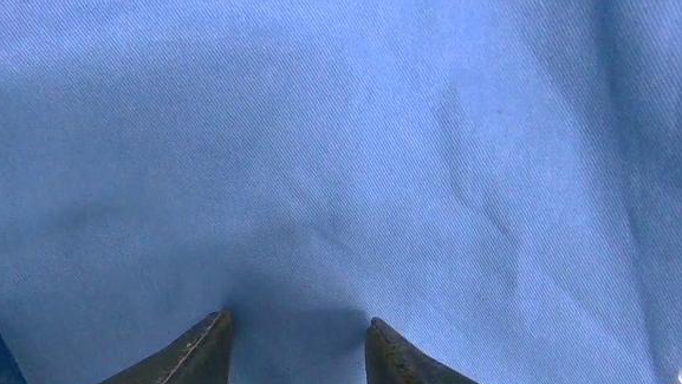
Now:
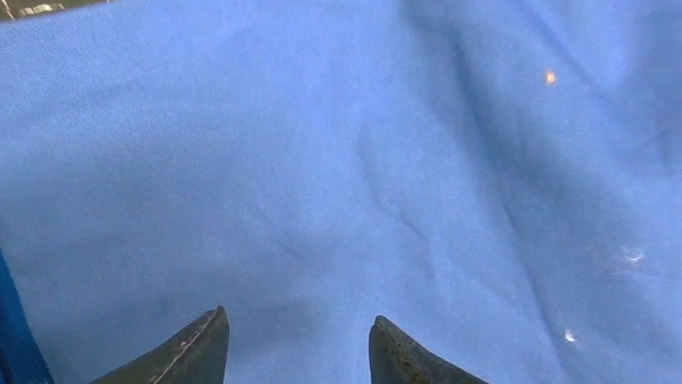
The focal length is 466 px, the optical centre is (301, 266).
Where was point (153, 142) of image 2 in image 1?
[164, 86]
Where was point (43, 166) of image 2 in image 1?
[14, 109]
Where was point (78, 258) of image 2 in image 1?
[61, 234]
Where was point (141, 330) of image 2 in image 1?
[139, 329]
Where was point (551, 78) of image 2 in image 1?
out of view
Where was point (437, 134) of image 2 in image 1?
[550, 102]
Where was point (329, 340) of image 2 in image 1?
hidden
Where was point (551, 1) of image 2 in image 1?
out of view
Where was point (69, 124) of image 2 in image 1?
[50, 53]
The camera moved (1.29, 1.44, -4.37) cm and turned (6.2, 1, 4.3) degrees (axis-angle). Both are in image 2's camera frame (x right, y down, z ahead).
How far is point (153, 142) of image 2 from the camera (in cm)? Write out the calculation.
Same point in image 1: (164, 86)
Lens distortion: small
Corrected for the turn = (164, 86) rotated by (-6.2, -1, -4.3) degrees = (149, 152)
Parallax in y = 152 − 142 = 10 px
Pixels from centre = 152 − 266 = -114 px
Depth = (focal length × move down − pixels from centre × move ahead) / parallax = (466 × 1.44 − (-114) × (-4.37)) / 10 = (671.04 − 498.18) / 10 = 172.86 / 10 = 17.3 cm
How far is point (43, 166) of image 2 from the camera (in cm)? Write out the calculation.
Same point in image 1: (14, 109)
Lens distortion: small
Corrected for the turn = (14, 109) rotated by (-6.2, -1, -4.3) degrees = (2, 184)
Parallax in x = 2 − 43 = -41 px
Pixels from centre = 2 − 301 = -299 px
Depth = (focal length × move right − pixels from centre × move ahead) / parallax = (466 × 1.29 − (-299) × (-4.37)) / (-41) = (601.14 − 1306.63) / (-41) = -705.49 / (-41) = 17.2 cm
